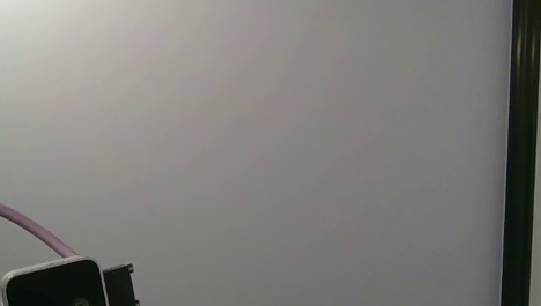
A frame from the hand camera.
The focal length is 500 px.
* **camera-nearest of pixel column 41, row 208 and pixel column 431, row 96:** pixel column 41, row 208
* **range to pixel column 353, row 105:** 77 centimetres
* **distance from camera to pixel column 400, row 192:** 81 centimetres
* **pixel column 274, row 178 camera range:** 74 centimetres
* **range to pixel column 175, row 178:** 68 centimetres
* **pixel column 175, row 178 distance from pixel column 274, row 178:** 15 centimetres
